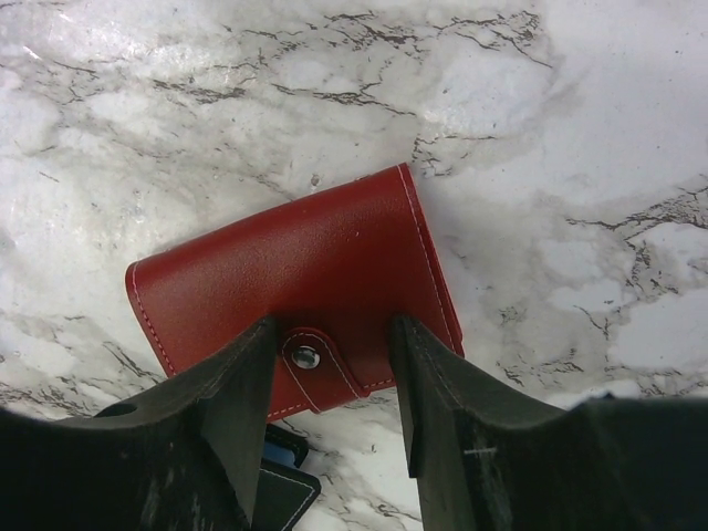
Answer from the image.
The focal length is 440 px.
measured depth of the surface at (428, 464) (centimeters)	9.4
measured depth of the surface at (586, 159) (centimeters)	15.0
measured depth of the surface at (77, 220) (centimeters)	16.2
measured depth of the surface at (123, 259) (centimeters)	16.7
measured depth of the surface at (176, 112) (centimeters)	14.7
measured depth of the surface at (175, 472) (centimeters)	6.4
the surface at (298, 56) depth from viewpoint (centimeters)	14.0
